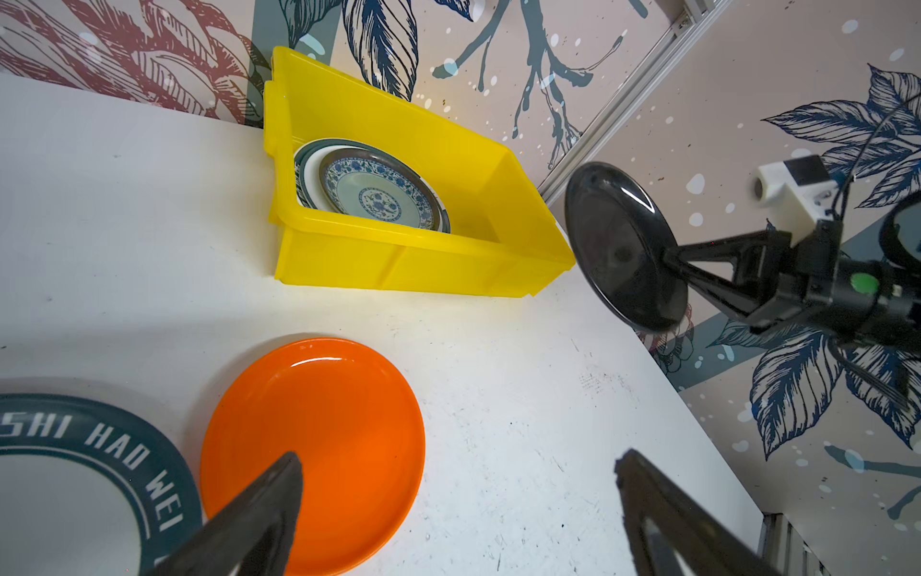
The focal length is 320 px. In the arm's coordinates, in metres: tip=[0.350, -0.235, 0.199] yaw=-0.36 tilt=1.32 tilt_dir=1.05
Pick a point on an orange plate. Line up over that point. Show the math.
Orange plate: pixel (321, 401)
Going straight down, the gripper lands at: (308, 557)
Gap right in the image ~ -0.019 m, ignoring height (the point only appears right of the landing spot because of the viewpoint)
Gap up in the image ~ 0.090 m
Image right, in the arm's axes = (cos(yaw), sin(yaw)) = (cos(-0.36), sin(-0.36)) = (0.936, -0.352)
Image up, in the arm's axes = (-sin(yaw), cos(yaw)) = (0.352, 0.936)
Move = gap right * image right + gap up * image up = -0.019 * (0.936, -0.352) + 0.090 * (0.352, 0.936) = (0.014, 0.091) m
New position = tip + move = (0.350, -0.235) + (0.014, 0.091) = (0.364, -0.144) m
Length of the move = sqrt(0.014**2 + 0.091**2) = 0.092 m
Lined up before moving (within 0.02 m)? 0.092 >= 0.02, so no
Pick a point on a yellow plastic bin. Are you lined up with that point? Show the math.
Yellow plastic bin: pixel (503, 253)
Going straight down, the gripper lands at: (308, 557)
Gap right in the image ~ 0.109 m
Gap up in the image ~ 0.245 m
Image right, in the arm's axes = (cos(yaw), sin(yaw)) = (cos(-0.36), sin(-0.36)) = (0.936, -0.352)
Image up, in the arm's axes = (-sin(yaw), cos(yaw)) = (0.352, 0.936)
Move = gap right * image right + gap up * image up = 0.109 * (0.936, -0.352) + 0.245 * (0.352, 0.936) = (0.188, 0.191) m
New position = tip + move = (0.350, -0.235) + (0.188, 0.191) = (0.538, -0.044) m
Length of the move = sqrt(0.188**2 + 0.191**2) = 0.268 m
Lined up (within 0.02 m)? 0.268 >= 0.02, so no
